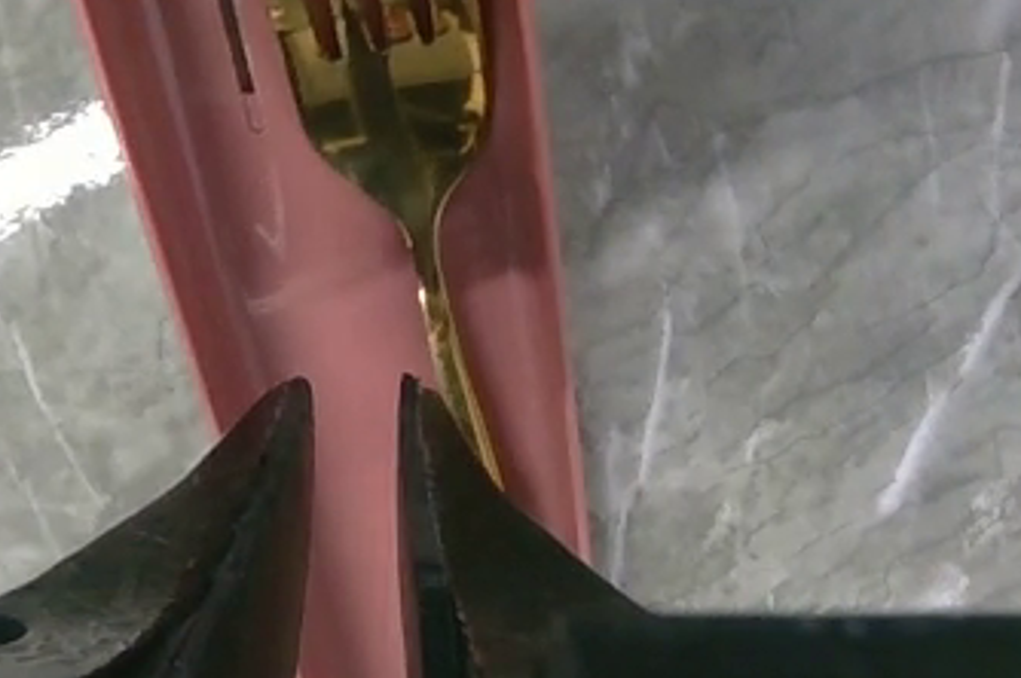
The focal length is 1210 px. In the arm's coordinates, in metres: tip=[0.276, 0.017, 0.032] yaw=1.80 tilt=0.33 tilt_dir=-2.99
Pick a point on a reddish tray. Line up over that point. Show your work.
Reddish tray: at (291, 279)
Where the gripper would land: (352, 316)
Offset right in the picture ≈ -0.008 m
Offset up in the picture ≈ 0.006 m
Picture right, in the arm's axes = (cos(yaw), sin(yaw)) = (cos(1.80), sin(1.80)) = (-0.227, 0.974)
Picture up, in the arm's axes = (-sin(yaw), cos(yaw)) = (-0.974, -0.227)
Move = offset right × picture right + offset up × picture up = -0.008 × (-0.227, 0.974) + 0.006 × (-0.974, -0.227) = (-0.004, -0.009) m
Target = tip + move = (0.276, 0.017) + (-0.004, -0.009) = (0.272, 0.008) m
Distance to move = √((-0.004)² + (-0.009)²) = 0.010 m
Lined up to begin with (within 0.02 m)? 0.010 < 0.02, so yes
